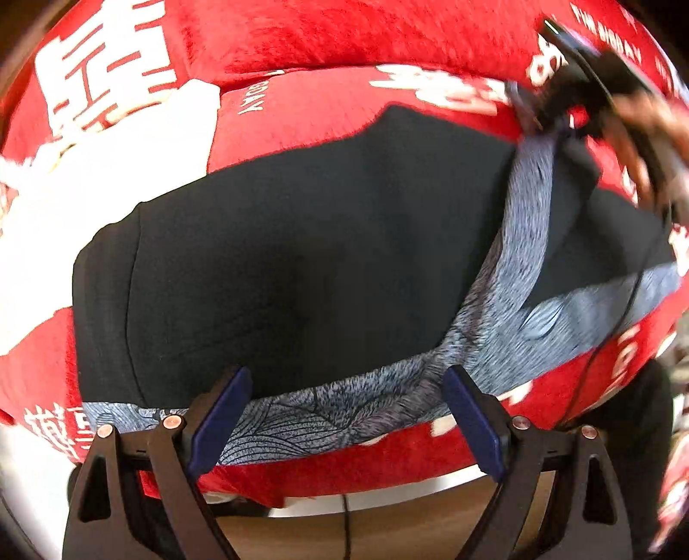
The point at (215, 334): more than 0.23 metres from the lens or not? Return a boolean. False
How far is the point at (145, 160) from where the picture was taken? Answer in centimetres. Around 24.5 centimetres.
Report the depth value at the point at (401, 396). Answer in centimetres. Around 12.5 centimetres.
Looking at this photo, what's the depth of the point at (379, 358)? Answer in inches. Around 4.8 inches.
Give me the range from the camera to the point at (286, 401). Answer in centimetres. Around 12.0 centimetres.
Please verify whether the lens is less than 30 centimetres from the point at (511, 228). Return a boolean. True
